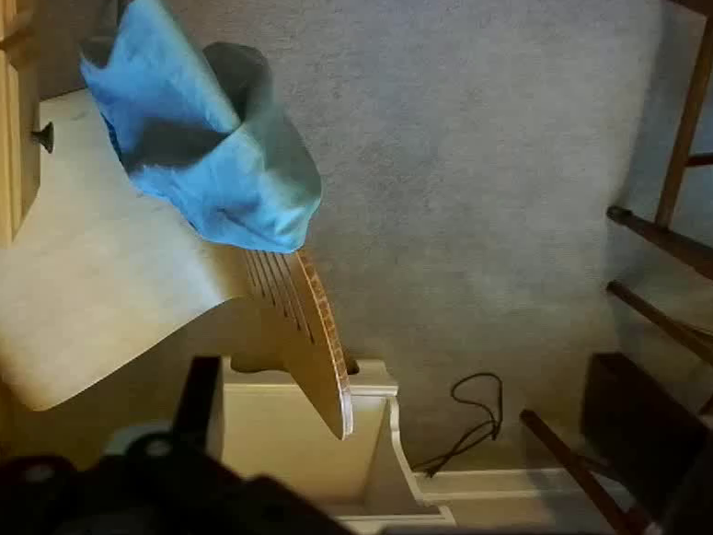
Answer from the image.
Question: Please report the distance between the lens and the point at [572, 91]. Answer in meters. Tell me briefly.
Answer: Depth: 1.51 meters.

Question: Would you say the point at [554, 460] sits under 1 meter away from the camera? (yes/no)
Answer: No.

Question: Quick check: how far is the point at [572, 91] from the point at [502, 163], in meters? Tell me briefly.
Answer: About 0.20 meters apart.

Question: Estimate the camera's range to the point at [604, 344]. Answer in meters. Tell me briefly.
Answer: It's about 1.85 meters away.

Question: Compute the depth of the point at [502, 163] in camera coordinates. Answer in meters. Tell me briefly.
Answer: Estimated at 1.54 meters.

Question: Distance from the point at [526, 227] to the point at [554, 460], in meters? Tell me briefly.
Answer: Approximately 0.76 meters.

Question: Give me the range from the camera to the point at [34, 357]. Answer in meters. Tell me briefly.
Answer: Approximately 0.95 meters.

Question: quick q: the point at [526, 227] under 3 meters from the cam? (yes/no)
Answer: Yes.

